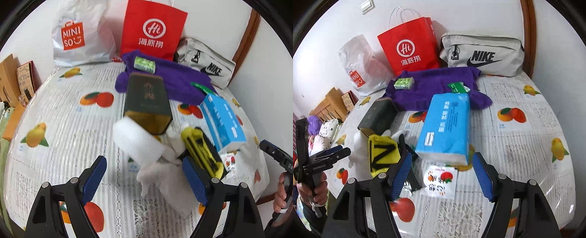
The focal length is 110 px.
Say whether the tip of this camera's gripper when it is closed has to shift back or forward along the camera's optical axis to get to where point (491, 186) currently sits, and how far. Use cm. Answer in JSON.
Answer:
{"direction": "back", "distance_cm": 6.7}

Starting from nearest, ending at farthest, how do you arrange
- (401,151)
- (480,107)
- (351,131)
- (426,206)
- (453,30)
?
(426,206) → (401,151) → (480,107) → (351,131) → (453,30)

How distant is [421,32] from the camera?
1.085 feet

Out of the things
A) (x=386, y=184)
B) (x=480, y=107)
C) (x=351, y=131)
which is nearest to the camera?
(x=386, y=184)

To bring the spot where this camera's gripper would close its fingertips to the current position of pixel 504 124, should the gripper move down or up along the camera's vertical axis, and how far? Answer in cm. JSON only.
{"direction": "up", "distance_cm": 3.6}

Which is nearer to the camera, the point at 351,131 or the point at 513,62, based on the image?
the point at 513,62

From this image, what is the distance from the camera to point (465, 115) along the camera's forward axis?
21.2 centimetres

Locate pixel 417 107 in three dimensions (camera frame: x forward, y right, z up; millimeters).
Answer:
(328, -73, 50)

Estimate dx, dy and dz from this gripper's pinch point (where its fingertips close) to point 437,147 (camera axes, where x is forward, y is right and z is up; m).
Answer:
(0.052, -0.009, -0.001)

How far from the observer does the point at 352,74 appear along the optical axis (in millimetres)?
379

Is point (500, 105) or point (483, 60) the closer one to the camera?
point (500, 105)

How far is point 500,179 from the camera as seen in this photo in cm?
6.6

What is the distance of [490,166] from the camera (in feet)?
0.266

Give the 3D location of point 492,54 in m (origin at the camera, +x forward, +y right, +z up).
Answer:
(0.332, 0.187, 0.261)

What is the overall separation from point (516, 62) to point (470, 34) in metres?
0.217

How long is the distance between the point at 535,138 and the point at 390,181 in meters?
0.290

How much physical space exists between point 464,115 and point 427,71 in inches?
12.92

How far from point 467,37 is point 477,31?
68mm

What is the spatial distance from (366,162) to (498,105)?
1.256 feet

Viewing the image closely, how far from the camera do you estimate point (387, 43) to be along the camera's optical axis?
1.177 ft

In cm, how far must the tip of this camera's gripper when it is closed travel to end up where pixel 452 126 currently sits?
7.9

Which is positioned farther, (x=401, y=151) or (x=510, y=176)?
(x=401, y=151)

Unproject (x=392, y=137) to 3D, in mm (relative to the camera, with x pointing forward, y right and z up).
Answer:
(260, -123, -33)

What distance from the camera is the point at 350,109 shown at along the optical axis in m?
0.764

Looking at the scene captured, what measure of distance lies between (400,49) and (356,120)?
0.369 metres

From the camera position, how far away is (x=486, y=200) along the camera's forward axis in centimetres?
15.3

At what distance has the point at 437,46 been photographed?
452 mm
